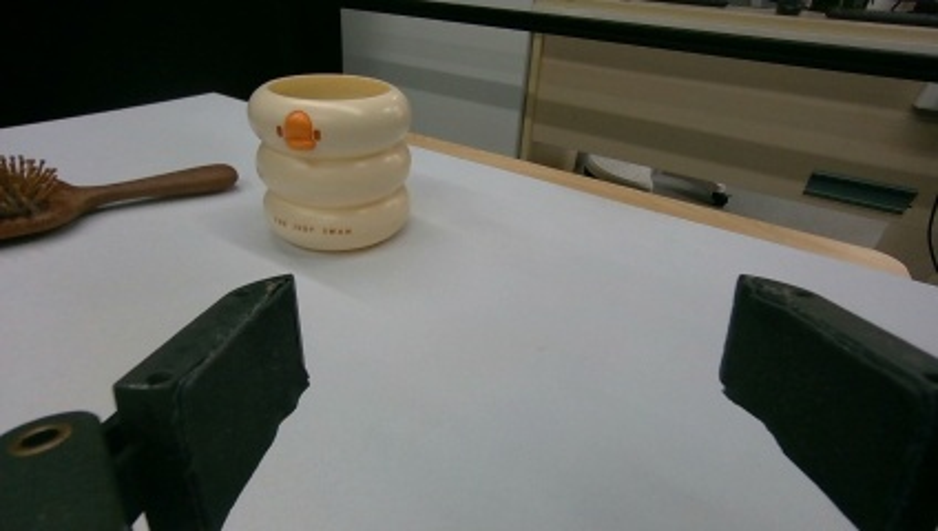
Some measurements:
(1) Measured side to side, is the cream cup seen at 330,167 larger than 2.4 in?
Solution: yes
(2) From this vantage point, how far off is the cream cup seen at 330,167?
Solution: 29.0 cm
